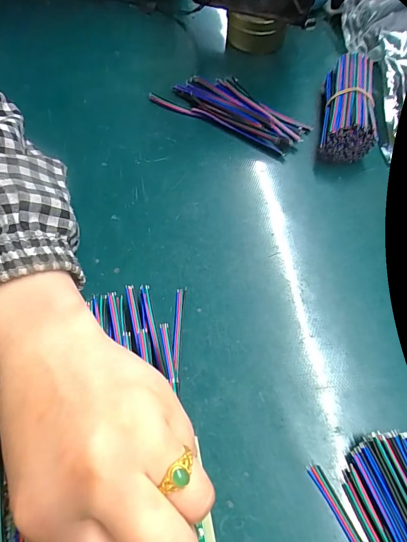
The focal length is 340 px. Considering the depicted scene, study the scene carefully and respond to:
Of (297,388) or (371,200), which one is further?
(371,200)

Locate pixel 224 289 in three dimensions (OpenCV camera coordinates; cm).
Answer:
(1.5, 1.3, 24.1)

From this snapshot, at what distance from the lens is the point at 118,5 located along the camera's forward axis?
40.7 cm

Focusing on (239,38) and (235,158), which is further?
(239,38)

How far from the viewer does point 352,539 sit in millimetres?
179

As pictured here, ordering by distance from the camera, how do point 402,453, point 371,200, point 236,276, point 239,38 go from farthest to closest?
1. point 239,38
2. point 371,200
3. point 236,276
4. point 402,453

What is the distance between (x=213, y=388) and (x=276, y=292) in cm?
7.9

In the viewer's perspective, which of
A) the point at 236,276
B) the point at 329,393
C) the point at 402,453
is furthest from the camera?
the point at 236,276

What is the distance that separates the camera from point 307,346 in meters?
0.224

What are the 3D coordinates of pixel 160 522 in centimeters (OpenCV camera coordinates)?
(-1.5, 9.0, 12.2)

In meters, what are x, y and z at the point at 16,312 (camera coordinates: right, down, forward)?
(-0.095, 0.021, 0.174)

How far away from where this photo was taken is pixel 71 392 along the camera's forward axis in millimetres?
142

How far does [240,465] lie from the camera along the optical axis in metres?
0.194

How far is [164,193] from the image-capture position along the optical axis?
0.282 metres

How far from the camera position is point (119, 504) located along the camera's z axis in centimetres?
12.0

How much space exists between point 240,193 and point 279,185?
33 millimetres

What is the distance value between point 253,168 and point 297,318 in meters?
0.133

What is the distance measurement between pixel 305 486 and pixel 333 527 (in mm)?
22

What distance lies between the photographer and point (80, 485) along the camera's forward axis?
11.8 centimetres

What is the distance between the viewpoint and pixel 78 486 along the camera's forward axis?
0.118 metres

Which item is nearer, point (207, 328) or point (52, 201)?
point (52, 201)

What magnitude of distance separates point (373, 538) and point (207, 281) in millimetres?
171

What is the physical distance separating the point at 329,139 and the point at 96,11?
347mm
